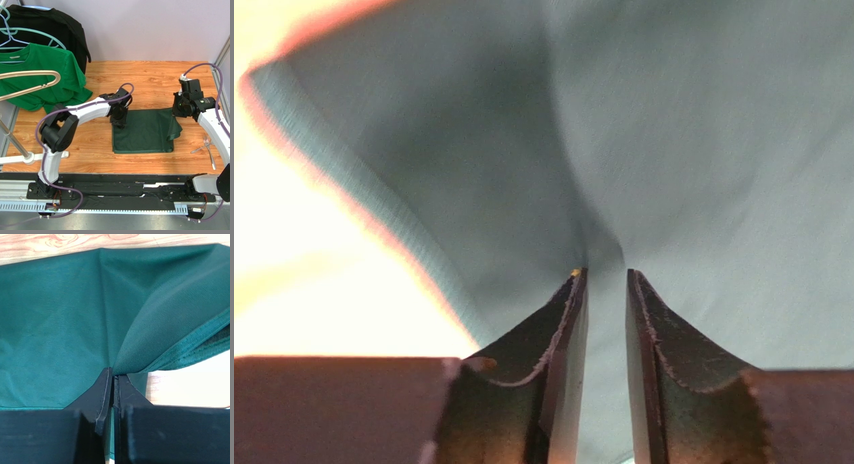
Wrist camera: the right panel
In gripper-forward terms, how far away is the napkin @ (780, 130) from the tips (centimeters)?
Around 3.3 cm
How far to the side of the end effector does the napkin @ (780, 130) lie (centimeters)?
Right 5.5 cm
